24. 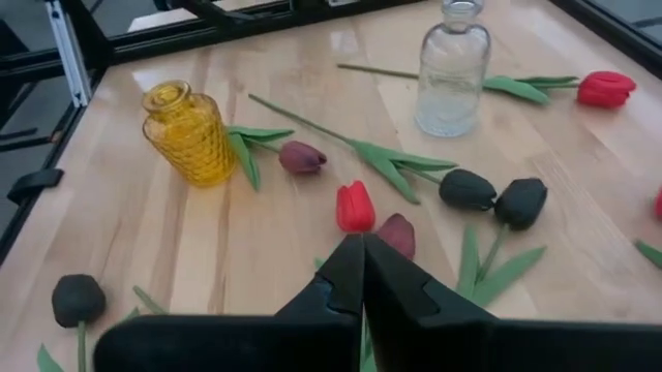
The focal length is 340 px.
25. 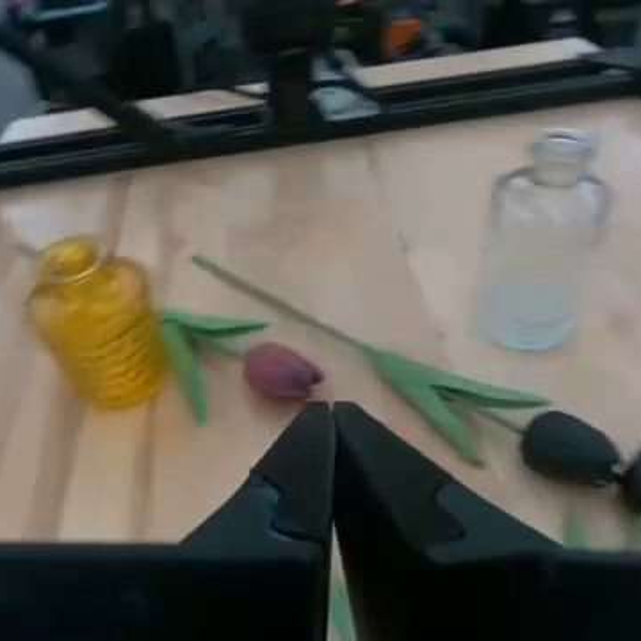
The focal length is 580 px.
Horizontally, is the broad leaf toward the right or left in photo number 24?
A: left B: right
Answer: B
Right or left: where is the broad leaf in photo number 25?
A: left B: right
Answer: A
